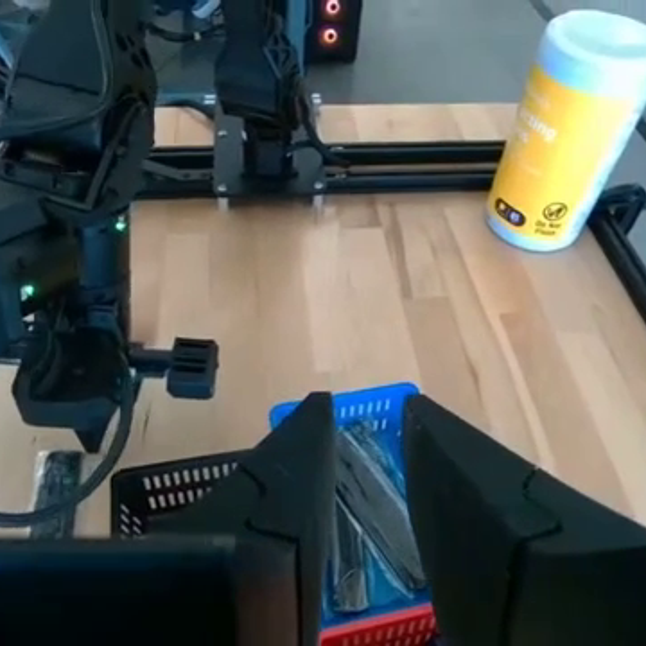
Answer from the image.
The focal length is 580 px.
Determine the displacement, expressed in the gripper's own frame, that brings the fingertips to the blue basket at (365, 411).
25 mm to the right, 167 mm down and 301 mm forward
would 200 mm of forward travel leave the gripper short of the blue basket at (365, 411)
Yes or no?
Yes
